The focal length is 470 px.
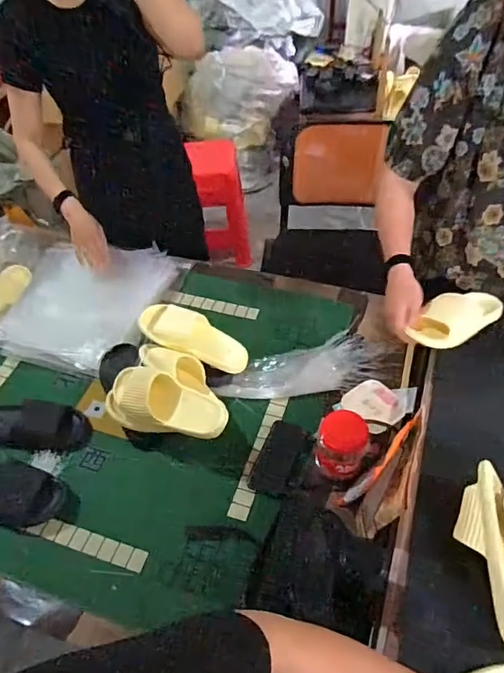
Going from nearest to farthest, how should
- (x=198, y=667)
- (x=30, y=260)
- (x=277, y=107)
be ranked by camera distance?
(x=198, y=667)
(x=30, y=260)
(x=277, y=107)

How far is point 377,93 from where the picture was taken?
252.8cm

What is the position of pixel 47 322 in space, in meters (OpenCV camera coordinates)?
(-0.502, -0.028, 1.152)

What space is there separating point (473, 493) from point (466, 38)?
74.0cm

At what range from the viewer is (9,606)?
73.9 cm

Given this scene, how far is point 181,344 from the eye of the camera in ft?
3.399

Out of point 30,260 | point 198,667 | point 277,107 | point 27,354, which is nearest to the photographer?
point 198,667

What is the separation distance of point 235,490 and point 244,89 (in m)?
2.320

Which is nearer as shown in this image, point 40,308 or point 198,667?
point 198,667

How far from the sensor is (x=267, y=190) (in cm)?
286.5

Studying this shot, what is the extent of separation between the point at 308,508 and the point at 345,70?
95.90 inches

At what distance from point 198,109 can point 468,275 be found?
7.042 ft

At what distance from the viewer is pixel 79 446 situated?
37.96 inches

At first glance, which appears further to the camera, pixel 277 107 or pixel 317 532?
pixel 277 107

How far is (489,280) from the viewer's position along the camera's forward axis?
102.4 centimetres

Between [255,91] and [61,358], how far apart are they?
2035 mm

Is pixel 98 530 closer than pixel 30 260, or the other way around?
pixel 98 530

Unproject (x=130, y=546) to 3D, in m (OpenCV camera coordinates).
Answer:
(-0.226, 0.392, 0.829)

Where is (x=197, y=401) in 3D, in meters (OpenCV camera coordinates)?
(-0.106, 0.129, 0.890)

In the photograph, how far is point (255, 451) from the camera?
0.945 m

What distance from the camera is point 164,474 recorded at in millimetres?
916

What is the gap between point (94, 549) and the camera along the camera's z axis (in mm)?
818

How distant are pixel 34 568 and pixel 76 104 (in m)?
1.117
